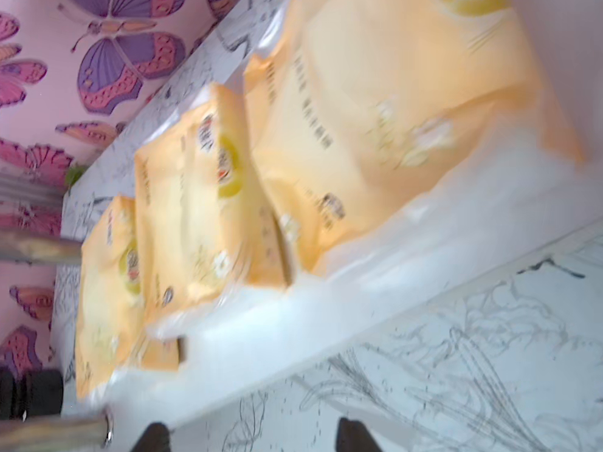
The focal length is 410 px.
Checking: how far is the spot at 88,400 from my camera right now?
A) 0.59 m
B) 0.29 m
B)
More than 0.17 m between the camera and the spot at 323,423?
A) Yes
B) No
A)
Tell me the distance from the viewpoint to the spot at 425,403.
A) 0.08 m
B) 0.05 m
C) 0.14 m
D) 0.24 m
D)
Please report the distance between the lens and the spot at 48,371.
A) 0.62 m
B) 1.25 m
C) 0.43 m
D) 0.88 m
A)
What distance is the spot at 524,103 from the camera at?
A) 0.25 m
B) 0.13 m
B)
